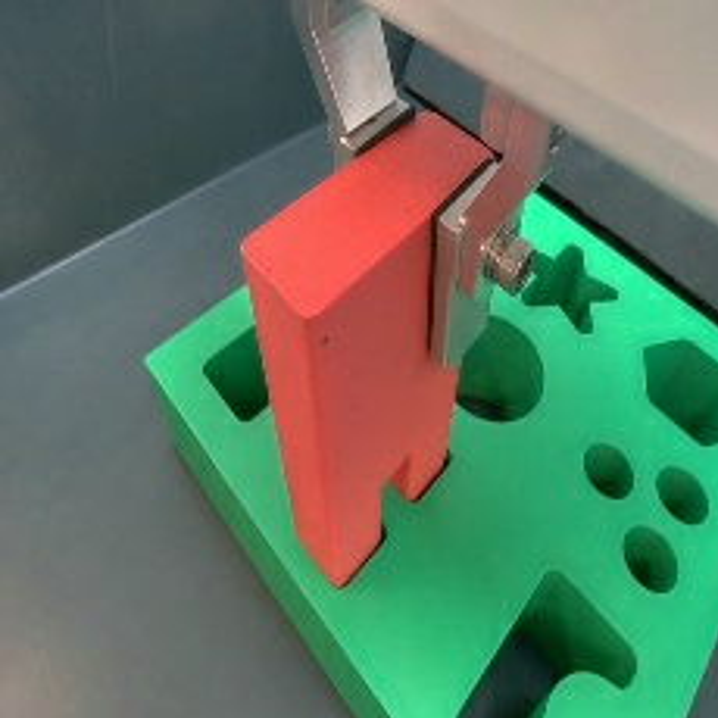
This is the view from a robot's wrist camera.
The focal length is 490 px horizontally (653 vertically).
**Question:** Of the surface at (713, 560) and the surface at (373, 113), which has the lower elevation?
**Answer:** the surface at (713, 560)

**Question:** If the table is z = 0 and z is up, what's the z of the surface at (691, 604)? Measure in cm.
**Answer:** roughly 4.9 cm

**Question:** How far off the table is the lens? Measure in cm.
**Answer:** roughly 21.8 cm

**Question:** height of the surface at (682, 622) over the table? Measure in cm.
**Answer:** roughly 4.9 cm

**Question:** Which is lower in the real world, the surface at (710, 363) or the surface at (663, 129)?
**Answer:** the surface at (710, 363)

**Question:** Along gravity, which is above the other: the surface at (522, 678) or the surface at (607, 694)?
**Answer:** the surface at (607, 694)

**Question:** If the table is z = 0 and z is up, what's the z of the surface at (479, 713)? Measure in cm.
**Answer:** roughly 0.0 cm

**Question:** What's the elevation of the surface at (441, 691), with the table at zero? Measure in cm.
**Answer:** roughly 4.8 cm

